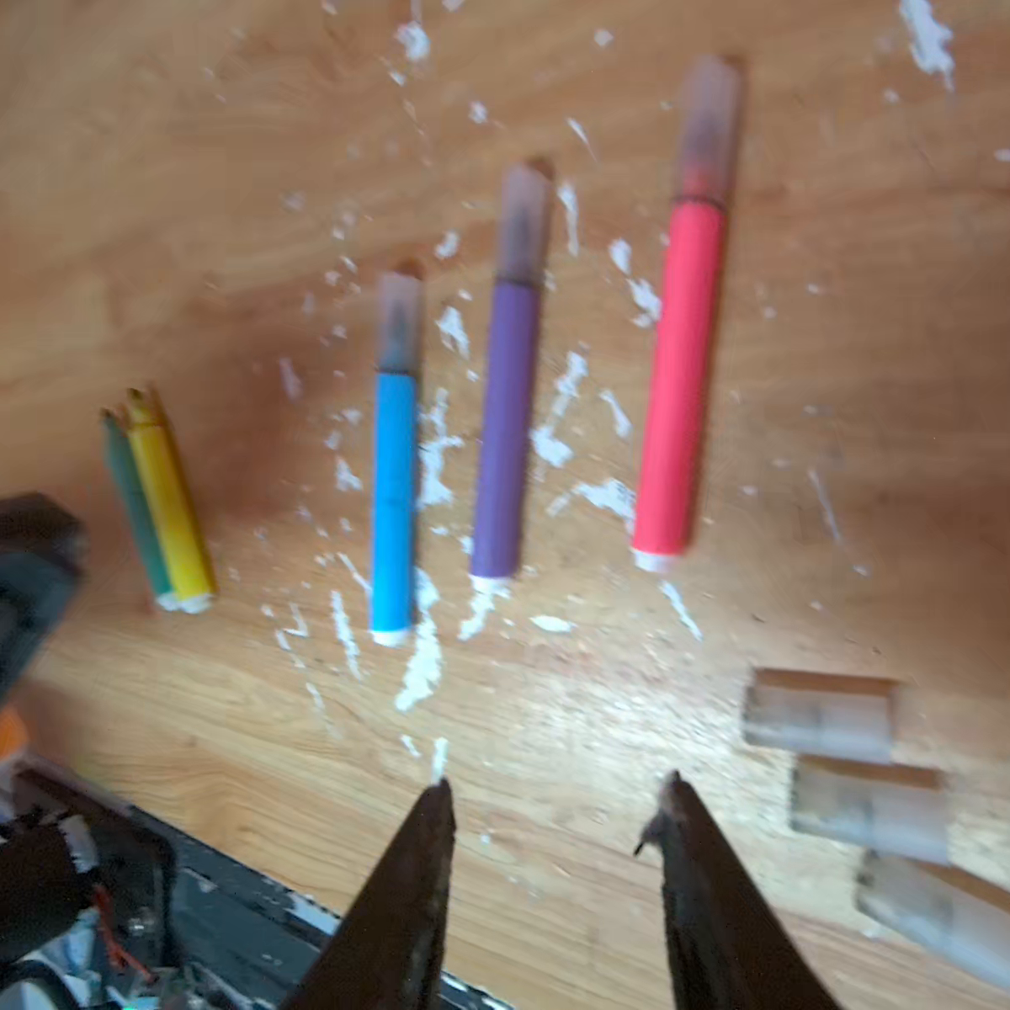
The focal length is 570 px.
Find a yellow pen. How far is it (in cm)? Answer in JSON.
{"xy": [146, 426], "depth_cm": 30.5}
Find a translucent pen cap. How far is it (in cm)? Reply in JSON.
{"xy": [707, 152], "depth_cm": 15.9}
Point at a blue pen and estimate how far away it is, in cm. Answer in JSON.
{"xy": [399, 289], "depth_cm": 22.1}
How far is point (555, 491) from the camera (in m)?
0.196
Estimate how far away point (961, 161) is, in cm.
13.9
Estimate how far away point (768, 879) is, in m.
0.165
